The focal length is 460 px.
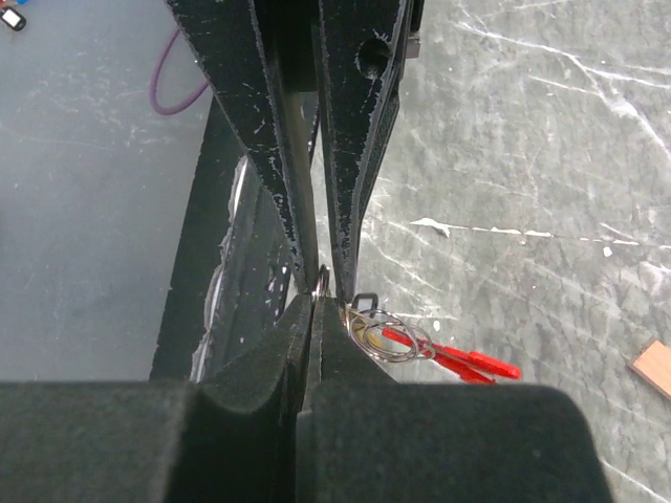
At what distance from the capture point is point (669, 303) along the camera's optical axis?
1.098 feet

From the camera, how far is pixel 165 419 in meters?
0.032

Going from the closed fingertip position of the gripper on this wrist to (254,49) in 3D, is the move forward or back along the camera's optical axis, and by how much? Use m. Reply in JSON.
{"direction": "back", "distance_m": 0.044}

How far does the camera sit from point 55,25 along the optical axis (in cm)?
56.8

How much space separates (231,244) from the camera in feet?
1.418

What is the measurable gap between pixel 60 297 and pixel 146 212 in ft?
0.426

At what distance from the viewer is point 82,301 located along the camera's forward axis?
46.5cm

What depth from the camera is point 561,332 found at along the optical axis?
1.144 feet

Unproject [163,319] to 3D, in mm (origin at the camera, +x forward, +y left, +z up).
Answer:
(434, 165, -65)

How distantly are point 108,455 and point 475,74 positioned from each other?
0.443 metres

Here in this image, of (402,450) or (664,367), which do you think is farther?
(664,367)

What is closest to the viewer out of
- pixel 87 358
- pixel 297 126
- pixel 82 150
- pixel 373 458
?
pixel 373 458

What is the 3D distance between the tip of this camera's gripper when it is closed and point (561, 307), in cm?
27.4

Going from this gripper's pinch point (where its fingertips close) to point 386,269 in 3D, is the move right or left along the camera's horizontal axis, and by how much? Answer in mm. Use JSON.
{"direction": "right", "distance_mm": 51}

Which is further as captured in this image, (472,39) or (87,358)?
(87,358)

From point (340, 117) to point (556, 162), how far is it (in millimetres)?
321

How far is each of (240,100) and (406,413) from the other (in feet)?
0.326

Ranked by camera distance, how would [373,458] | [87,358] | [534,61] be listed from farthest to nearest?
1. [87,358]
2. [534,61]
3. [373,458]

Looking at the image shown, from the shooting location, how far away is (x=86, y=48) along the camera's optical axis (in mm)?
543

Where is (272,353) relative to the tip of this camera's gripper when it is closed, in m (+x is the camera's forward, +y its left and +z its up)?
(-0.055, 0.006, -0.003)

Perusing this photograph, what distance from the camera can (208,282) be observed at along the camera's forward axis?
0.430 m

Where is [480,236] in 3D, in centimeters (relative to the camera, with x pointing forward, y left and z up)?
(38.0, -12.1, 1.3)

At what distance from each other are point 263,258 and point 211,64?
0.323m

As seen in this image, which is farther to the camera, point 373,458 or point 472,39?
point 472,39

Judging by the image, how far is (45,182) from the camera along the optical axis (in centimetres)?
51.4

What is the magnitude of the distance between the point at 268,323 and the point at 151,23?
38.2cm

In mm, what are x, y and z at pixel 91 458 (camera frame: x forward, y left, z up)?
(30, 16, -14)
